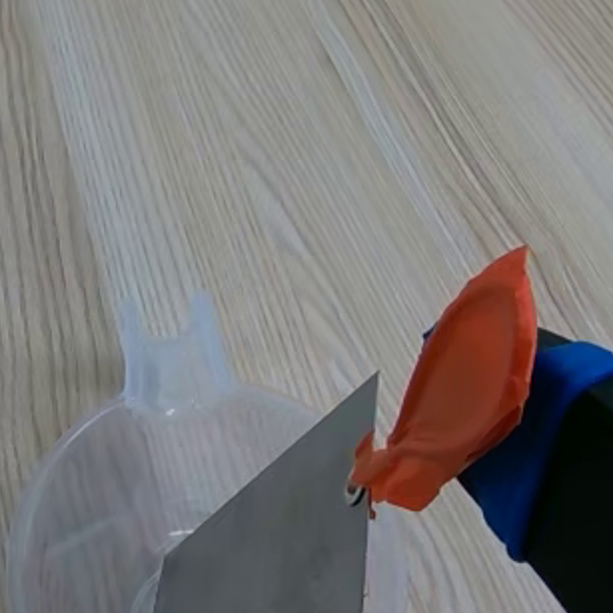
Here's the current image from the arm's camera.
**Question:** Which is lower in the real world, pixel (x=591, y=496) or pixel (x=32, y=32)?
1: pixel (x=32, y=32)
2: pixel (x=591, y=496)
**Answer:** 1

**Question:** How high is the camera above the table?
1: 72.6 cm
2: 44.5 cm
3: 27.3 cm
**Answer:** 3

